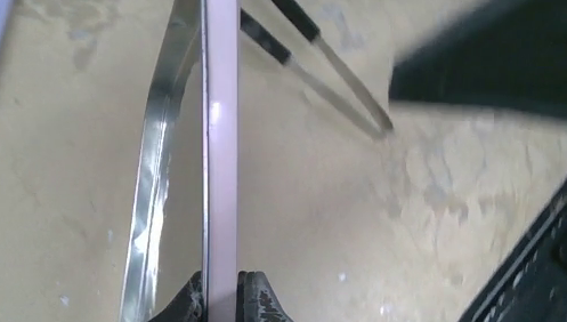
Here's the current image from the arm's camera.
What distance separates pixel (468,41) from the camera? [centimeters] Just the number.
11.3
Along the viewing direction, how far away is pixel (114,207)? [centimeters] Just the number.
35.9
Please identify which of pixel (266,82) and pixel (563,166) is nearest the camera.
pixel (266,82)
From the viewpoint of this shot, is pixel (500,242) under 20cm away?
No.
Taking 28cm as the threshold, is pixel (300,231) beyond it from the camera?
Yes.
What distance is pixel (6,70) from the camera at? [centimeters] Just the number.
37.3
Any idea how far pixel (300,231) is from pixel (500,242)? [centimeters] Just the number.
19.5
